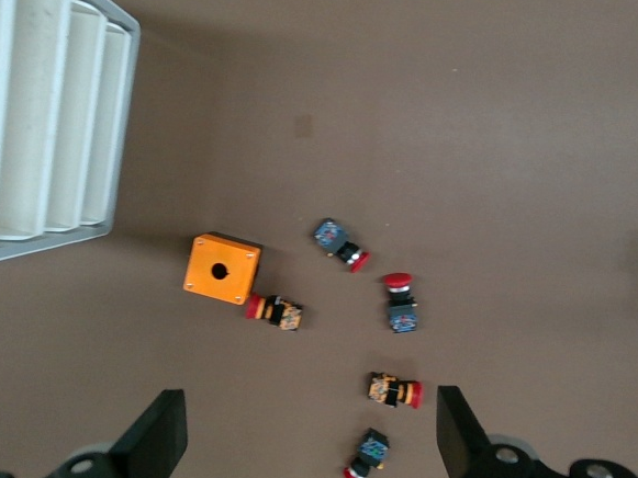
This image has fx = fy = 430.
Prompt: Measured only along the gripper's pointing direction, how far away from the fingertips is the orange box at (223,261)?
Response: around 37.5 cm

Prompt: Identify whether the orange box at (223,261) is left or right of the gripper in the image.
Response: left

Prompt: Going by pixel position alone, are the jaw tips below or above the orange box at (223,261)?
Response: below

